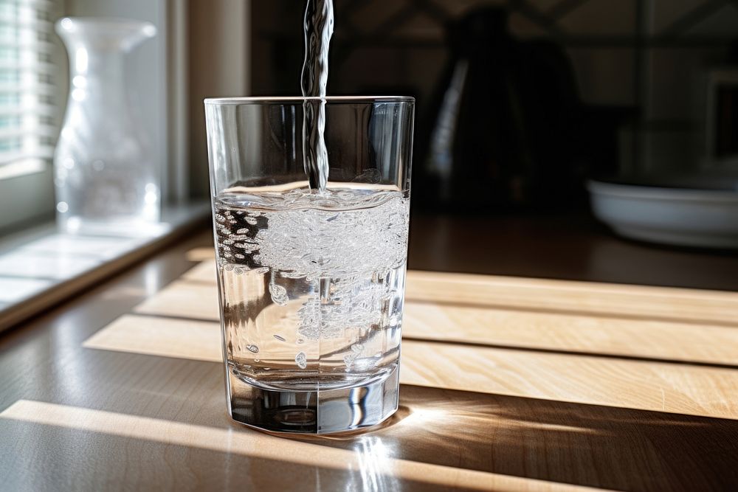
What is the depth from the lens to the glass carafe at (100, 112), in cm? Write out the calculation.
Opposite edges: (107, 19), (107, 233)
Actual span across the line of sight ≈ 24.5 cm
Apparent span = 233 - 19 = 214 px
Focal length ≈ 810 px
Distance = focal length · actual span / apparent span = 810 · 24.5 / 214 = 92.7 cm
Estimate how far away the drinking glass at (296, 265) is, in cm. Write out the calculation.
Opposite edges: (309, 98), (309, 433)
Actual span across the line of sight ≈ 16.2 cm
Apparent span = 433 - 98 = 335 px
Distance = focal length · actual span / apparent span = 810 · 16.2 / 335 = 39.2 cm
